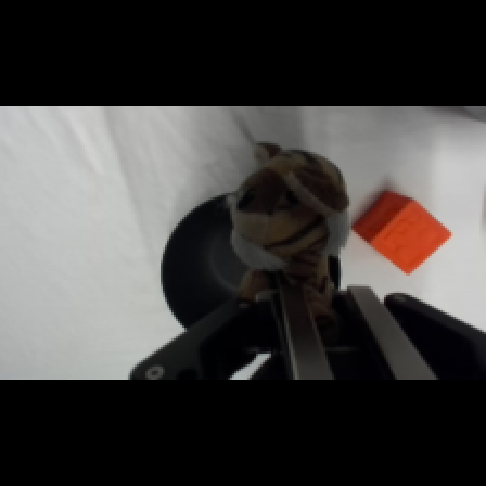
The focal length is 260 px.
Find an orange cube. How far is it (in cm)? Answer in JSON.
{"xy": [398, 226], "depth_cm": 24.8}
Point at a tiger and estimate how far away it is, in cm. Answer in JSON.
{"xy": [289, 215], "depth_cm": 11.7}
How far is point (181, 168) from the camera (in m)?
0.283
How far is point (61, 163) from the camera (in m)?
0.286
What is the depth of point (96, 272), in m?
0.327
